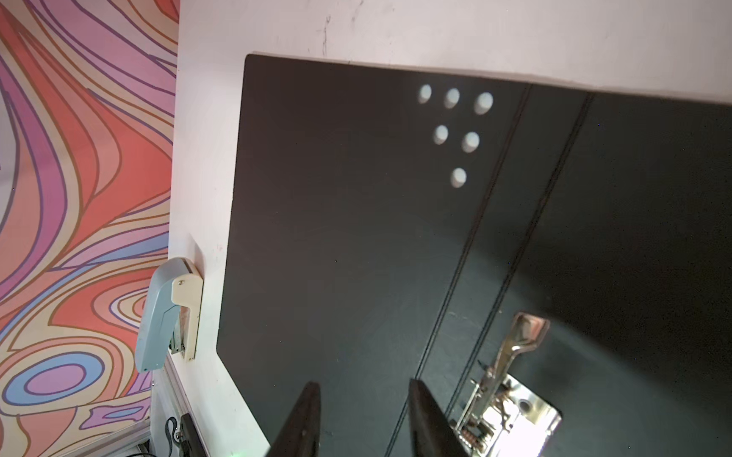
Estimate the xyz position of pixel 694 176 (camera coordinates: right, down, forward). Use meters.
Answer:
(0.096, -0.014, 0.086)

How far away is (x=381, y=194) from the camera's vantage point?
162 mm

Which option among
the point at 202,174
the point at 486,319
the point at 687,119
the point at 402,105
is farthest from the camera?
the point at 202,174

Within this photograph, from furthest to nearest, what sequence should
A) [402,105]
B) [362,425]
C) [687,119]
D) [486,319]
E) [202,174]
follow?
[202,174]
[362,425]
[402,105]
[486,319]
[687,119]

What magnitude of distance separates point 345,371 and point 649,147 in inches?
7.23

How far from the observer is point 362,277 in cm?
17.6

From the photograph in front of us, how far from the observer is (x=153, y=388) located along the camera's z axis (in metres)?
0.58

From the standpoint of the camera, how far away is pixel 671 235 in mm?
89

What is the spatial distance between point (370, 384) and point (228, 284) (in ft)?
0.69

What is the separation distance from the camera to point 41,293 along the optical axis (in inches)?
16.89

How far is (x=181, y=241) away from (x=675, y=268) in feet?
1.63

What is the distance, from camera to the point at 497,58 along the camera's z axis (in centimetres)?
12.0

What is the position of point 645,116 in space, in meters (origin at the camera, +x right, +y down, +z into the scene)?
(0.088, -0.033, 0.092)

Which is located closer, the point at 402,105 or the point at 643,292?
the point at 643,292

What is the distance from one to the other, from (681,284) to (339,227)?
15.2cm

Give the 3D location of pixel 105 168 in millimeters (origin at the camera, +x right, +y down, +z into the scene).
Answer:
(-398, -85, 427)

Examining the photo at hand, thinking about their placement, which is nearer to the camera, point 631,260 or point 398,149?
point 631,260

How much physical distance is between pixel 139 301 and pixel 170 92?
36.3cm

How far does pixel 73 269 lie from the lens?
0.45m

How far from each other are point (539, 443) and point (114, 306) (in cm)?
65.9

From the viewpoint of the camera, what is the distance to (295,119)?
0.703ft

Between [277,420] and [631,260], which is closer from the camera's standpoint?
[631,260]

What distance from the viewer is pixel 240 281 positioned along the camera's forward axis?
0.29m
